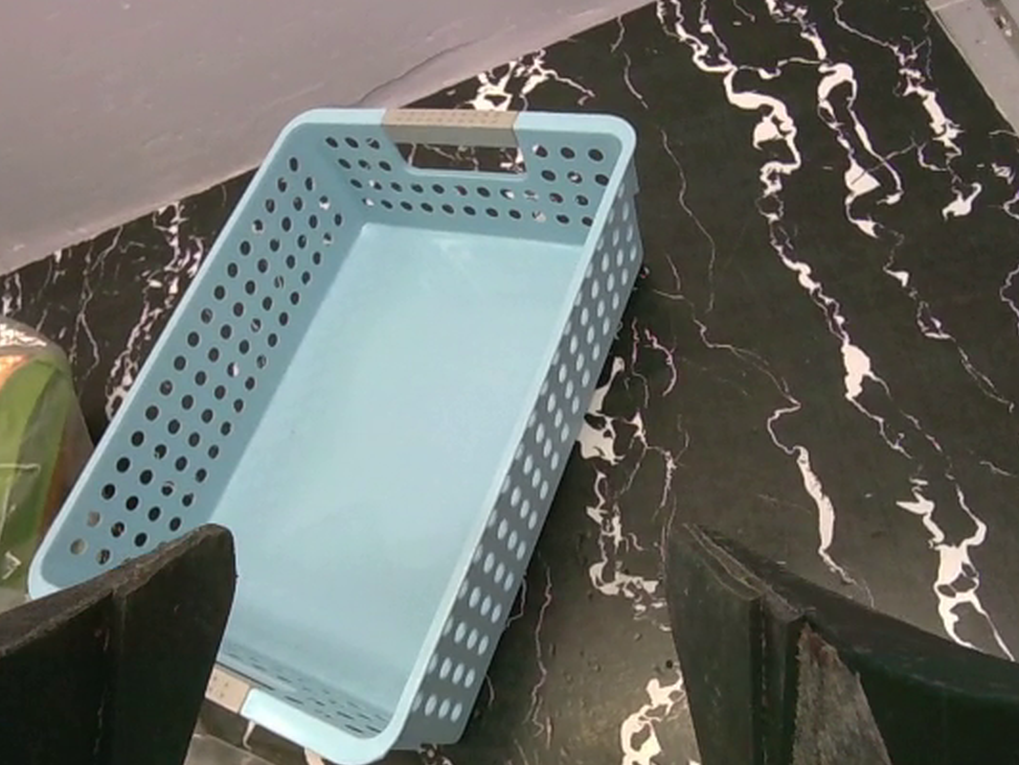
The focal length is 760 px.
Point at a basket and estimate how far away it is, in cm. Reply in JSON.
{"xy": [366, 380], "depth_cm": 43.2}
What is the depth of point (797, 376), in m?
0.350
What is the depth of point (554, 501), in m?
0.365
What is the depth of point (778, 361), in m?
0.356
